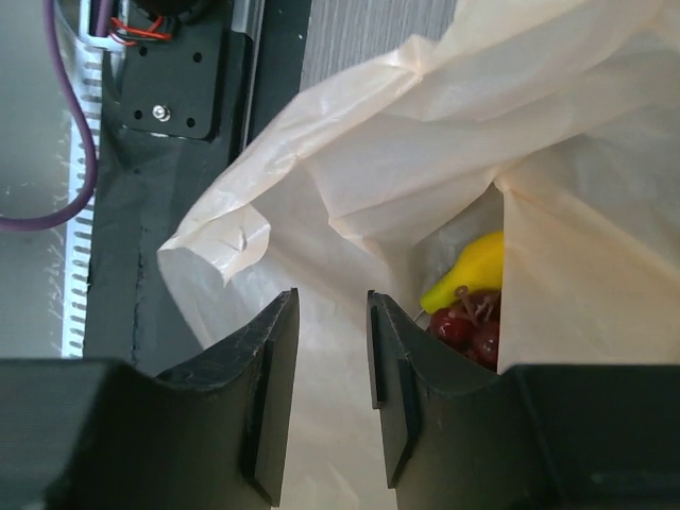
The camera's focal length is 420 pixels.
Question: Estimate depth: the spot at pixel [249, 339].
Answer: 3.9 in.

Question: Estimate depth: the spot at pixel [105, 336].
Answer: 12.5 in.

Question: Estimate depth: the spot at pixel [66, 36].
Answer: 11.4 in.

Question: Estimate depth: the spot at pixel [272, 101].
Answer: 10.4 in.

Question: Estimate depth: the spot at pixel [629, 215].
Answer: 8.5 in.

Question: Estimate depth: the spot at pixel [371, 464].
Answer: 8.8 in.

